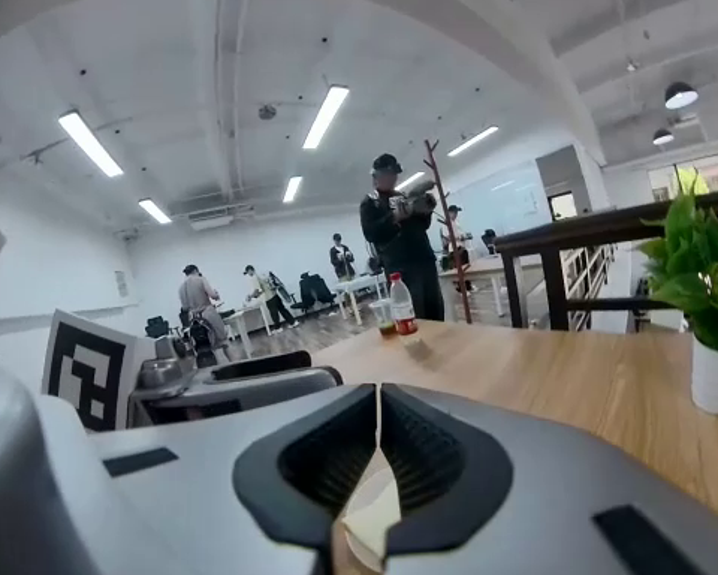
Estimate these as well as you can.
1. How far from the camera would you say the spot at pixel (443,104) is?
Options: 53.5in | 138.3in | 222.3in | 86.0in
138.3in
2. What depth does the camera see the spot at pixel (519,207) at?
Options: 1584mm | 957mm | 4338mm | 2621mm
4338mm
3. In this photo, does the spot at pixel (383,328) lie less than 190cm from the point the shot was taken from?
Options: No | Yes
Yes
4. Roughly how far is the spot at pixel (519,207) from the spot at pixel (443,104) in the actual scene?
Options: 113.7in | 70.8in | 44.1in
113.7in
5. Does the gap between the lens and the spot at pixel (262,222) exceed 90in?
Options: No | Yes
Yes
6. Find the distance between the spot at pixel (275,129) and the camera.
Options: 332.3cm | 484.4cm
332.3cm
